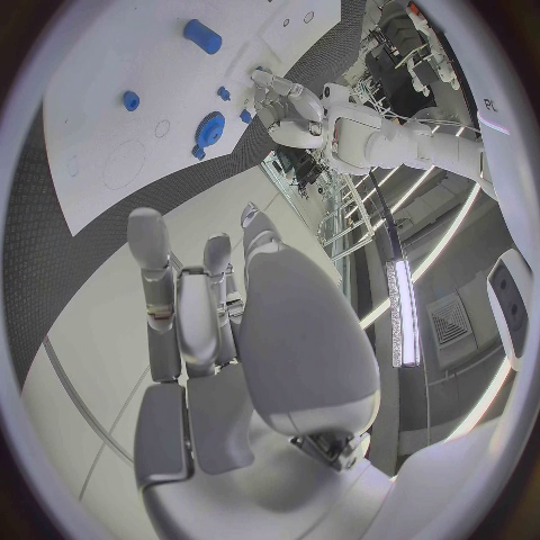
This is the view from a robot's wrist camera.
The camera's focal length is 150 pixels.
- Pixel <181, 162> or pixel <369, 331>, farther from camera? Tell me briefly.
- Of pixel <181, 162> and pixel <369, 331>, the more distant from the viewpoint is pixel <369, 331>.
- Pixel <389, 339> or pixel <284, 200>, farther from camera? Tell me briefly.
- Of pixel <389, 339> and pixel <284, 200>, the more distant from the viewpoint is pixel <389, 339>.
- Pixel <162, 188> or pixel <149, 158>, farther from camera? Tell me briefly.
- Of pixel <162, 188> and pixel <149, 158>, the more distant from the viewpoint is pixel <162, 188>.
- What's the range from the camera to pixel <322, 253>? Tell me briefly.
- The range from the camera to pixel <322, 253> is 1.38m.
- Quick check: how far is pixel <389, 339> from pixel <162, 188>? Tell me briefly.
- Measured in 3D, the distance from pixel <389, 339> to pixel <162, 188> is 2.76m.
